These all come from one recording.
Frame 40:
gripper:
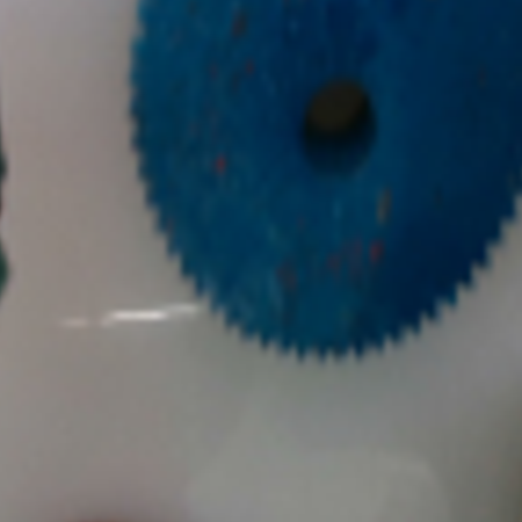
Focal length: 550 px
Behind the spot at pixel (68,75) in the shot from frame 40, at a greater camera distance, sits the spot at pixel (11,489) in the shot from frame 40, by 8.5 cm.
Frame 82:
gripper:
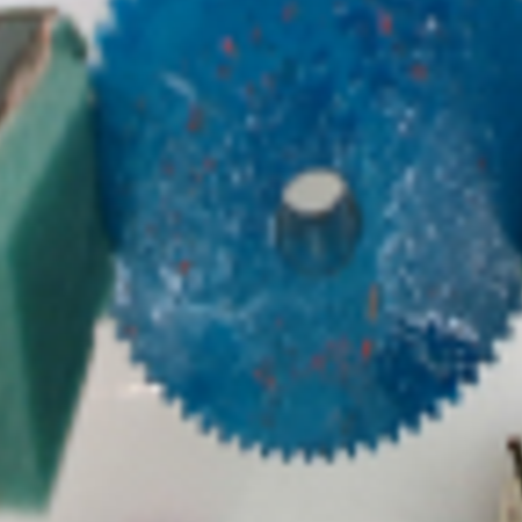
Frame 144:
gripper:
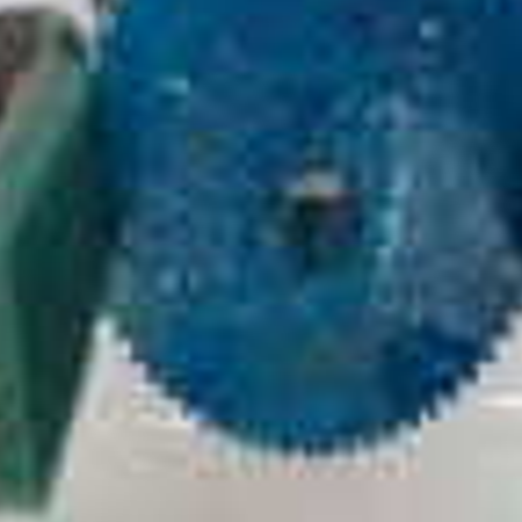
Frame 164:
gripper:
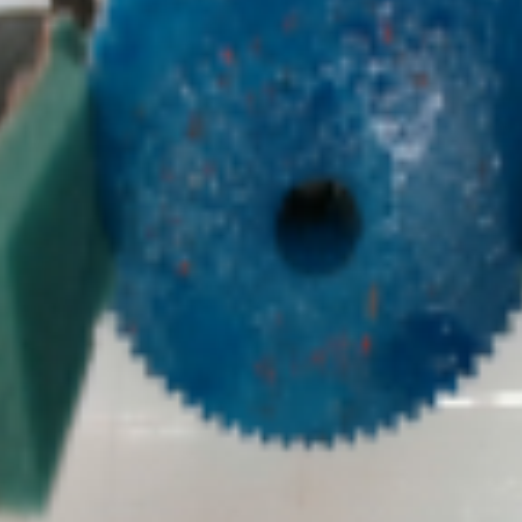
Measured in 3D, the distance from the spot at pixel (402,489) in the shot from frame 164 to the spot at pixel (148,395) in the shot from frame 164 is 21.0 cm.
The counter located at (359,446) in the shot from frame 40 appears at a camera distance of 30.9 cm.
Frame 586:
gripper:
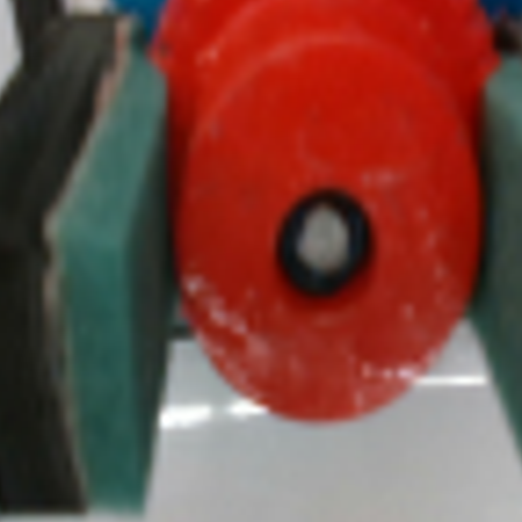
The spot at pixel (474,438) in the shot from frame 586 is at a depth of 36.9 cm.
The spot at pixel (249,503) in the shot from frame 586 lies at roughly 38.3 cm from the camera.
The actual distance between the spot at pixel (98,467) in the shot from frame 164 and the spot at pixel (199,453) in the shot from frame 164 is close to 8.3 cm.
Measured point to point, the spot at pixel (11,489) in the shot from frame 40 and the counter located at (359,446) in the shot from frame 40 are 24.2 cm apart.
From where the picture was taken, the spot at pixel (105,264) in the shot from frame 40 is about 29.2 cm away.
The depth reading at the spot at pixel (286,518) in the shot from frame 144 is 40.1 cm.
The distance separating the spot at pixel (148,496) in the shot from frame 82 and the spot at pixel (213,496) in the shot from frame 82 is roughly 4.8 cm.
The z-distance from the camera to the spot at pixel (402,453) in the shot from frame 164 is 39.9 cm.
